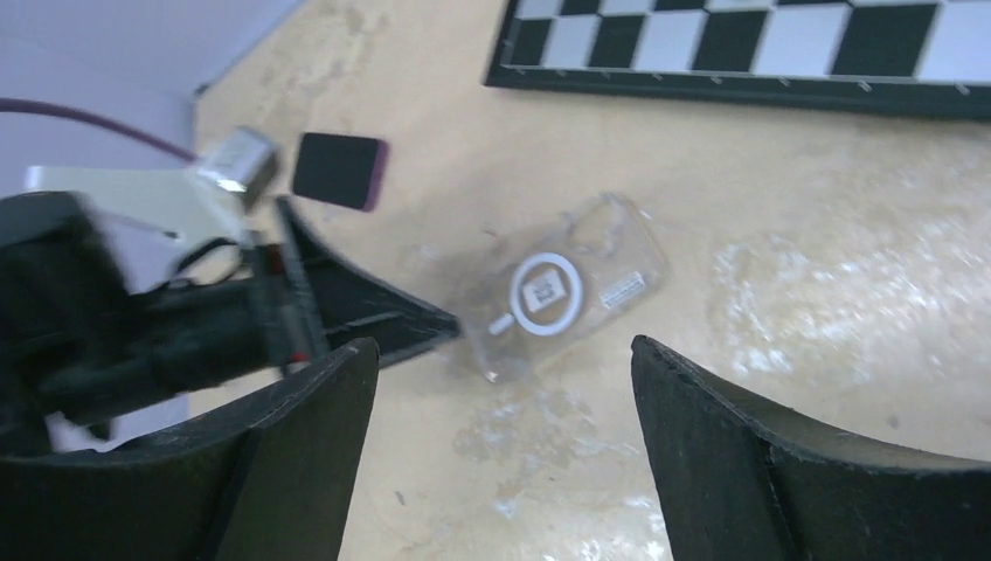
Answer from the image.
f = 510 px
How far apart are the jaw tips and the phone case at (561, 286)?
~20.6 cm
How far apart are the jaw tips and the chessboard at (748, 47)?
~23.9 cm
